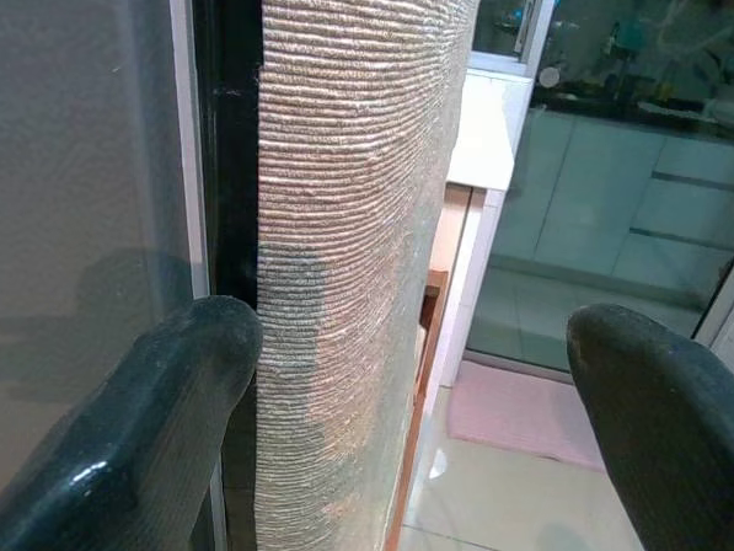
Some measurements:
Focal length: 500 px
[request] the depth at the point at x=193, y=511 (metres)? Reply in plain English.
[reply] Maybe 0.075 meters.
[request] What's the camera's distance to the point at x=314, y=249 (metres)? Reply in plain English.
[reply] It's 0.110 meters away.
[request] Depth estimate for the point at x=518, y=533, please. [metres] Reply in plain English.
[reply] The depth is 1.014 meters.
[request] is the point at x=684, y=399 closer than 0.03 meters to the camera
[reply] No.
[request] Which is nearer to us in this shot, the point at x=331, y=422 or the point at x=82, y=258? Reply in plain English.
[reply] The point at x=82, y=258 is nearer.
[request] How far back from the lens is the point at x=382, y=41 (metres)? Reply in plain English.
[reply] 0.096 meters, roughly.
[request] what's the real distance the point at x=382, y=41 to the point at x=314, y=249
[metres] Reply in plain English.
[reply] I get 0.044 meters.
